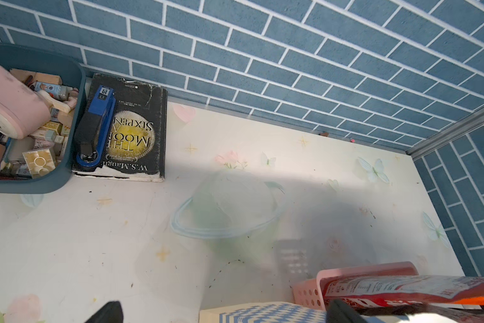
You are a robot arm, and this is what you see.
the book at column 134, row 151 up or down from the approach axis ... Down.
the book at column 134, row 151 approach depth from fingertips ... 32.4 cm.
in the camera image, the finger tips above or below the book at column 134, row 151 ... Below.
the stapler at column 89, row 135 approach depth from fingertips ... 26.7 cm.
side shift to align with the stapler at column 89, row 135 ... Left by 20.9 cm.
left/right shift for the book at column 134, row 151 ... Left by 16.9 cm.
